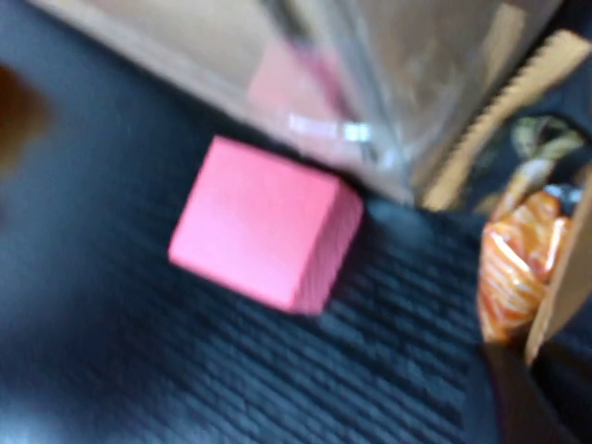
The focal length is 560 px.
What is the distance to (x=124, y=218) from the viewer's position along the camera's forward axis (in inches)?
8.28

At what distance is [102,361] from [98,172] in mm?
71

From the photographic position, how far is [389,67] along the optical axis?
96mm

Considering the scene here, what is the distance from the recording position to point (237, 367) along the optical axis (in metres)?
0.19

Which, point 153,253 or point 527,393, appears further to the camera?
point 153,253

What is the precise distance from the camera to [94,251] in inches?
8.34

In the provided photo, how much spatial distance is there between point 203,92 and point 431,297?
0.10 meters

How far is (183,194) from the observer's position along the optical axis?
204 millimetres

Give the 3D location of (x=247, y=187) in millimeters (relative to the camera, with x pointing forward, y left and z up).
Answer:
(158, 13, 13)

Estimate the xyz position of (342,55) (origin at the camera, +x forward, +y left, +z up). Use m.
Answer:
(0.086, -0.007, 0.027)

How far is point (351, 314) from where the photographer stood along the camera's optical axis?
178mm

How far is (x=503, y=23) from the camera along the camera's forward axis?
0.14 m

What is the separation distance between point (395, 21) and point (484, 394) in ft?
0.22

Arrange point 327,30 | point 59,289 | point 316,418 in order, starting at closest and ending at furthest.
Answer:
point 327,30
point 316,418
point 59,289

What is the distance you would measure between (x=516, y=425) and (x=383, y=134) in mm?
60

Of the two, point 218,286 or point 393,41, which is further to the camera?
point 218,286

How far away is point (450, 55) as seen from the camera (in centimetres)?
11.6

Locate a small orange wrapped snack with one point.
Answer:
[515, 268]
